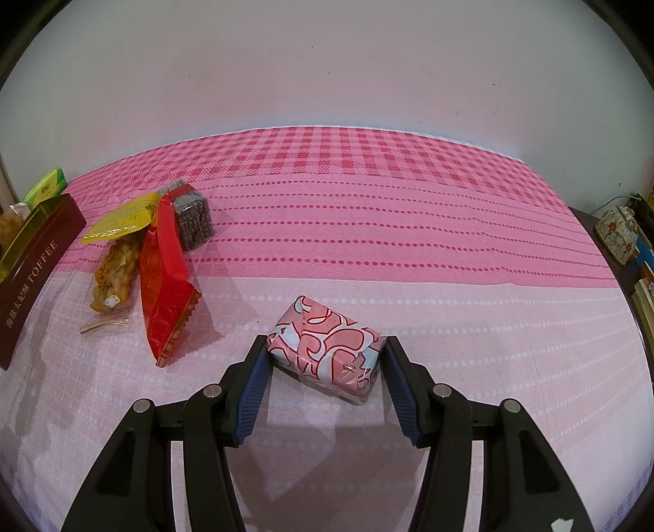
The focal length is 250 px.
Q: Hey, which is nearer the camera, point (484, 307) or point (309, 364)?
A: point (309, 364)
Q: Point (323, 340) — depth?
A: approx. 106 mm
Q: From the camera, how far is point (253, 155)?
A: approx. 275 mm
